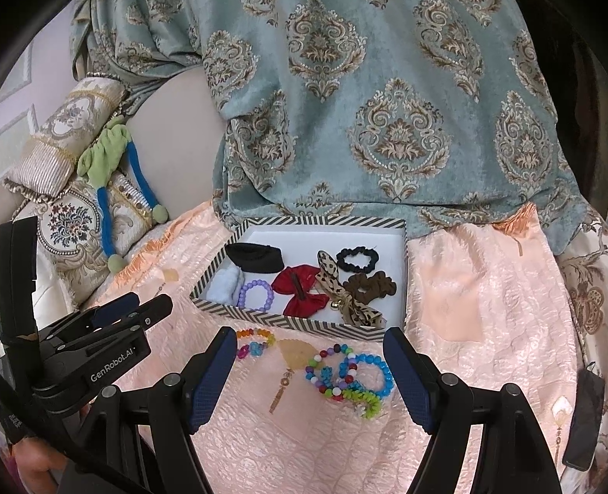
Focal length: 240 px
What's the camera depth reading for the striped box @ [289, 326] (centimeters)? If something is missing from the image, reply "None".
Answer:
30.6 cm
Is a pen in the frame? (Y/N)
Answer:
N
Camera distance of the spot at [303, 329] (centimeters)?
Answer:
30.0 cm
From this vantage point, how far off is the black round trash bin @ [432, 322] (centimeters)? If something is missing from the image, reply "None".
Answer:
None
